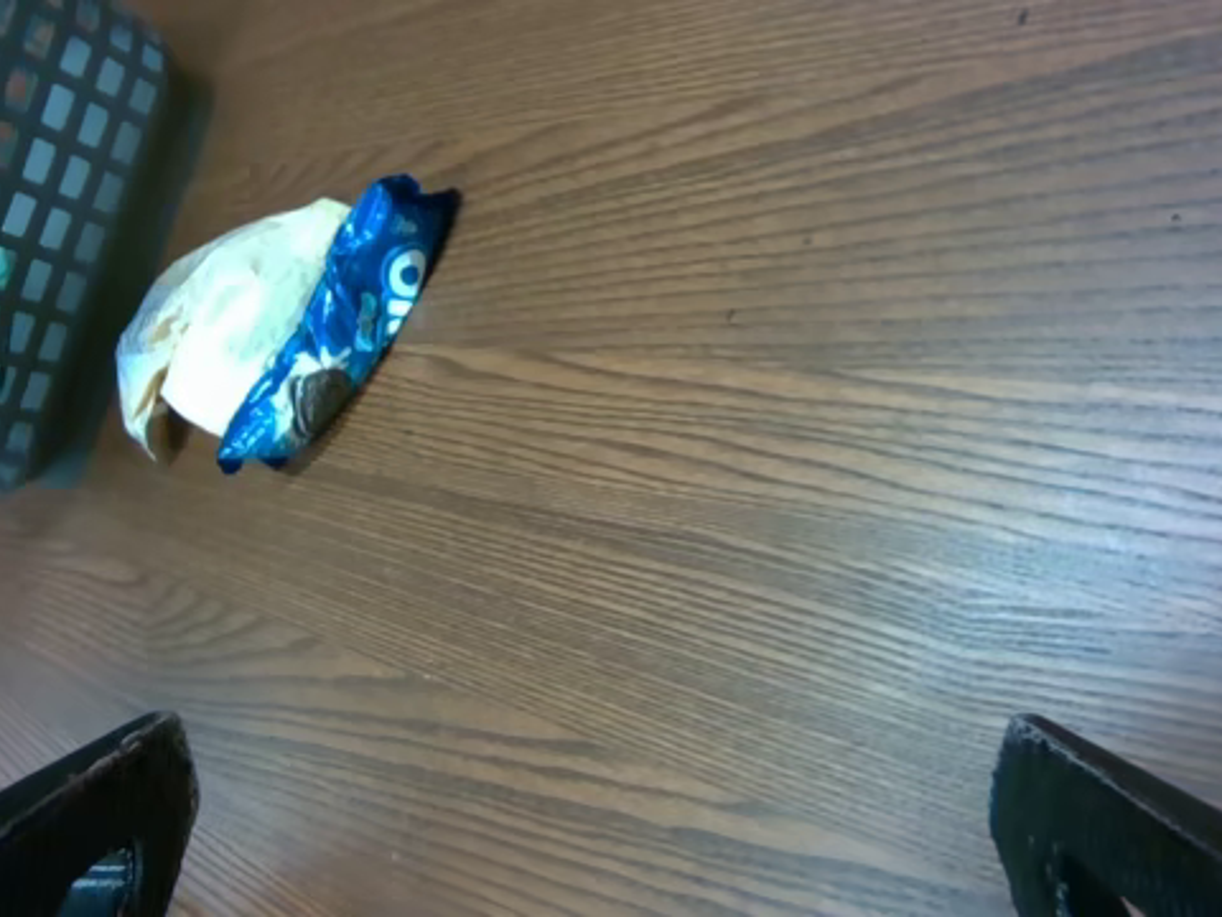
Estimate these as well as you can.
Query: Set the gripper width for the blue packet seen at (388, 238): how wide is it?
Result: 45 mm
